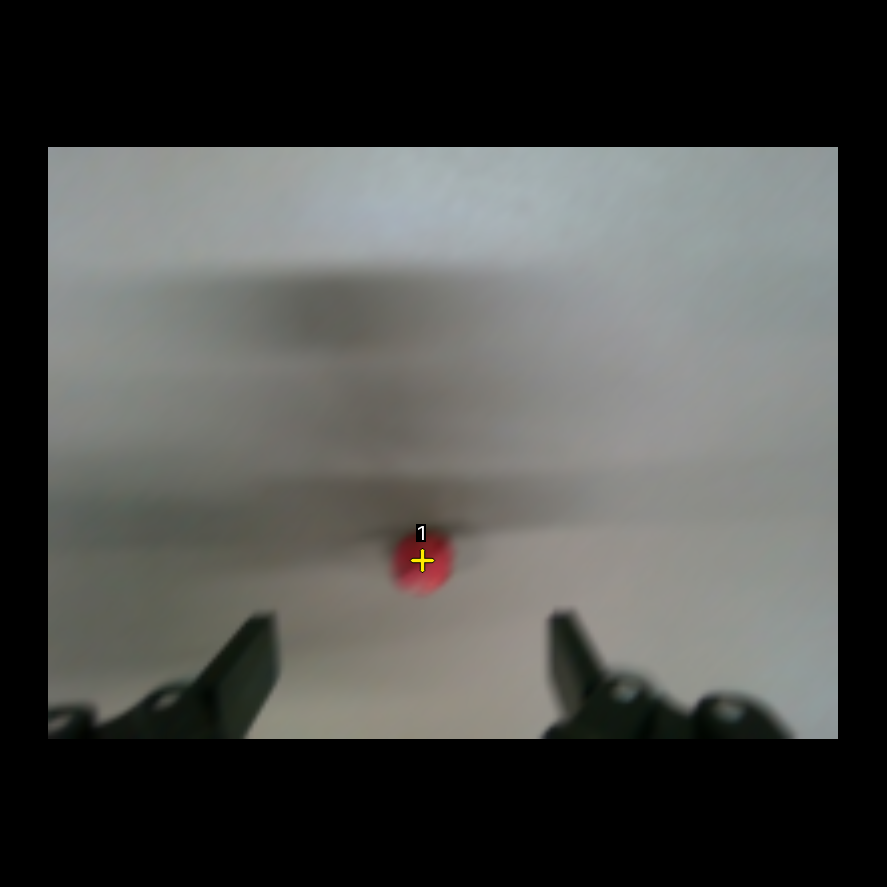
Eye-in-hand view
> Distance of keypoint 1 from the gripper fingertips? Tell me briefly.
Estimated at 6.4 cm.
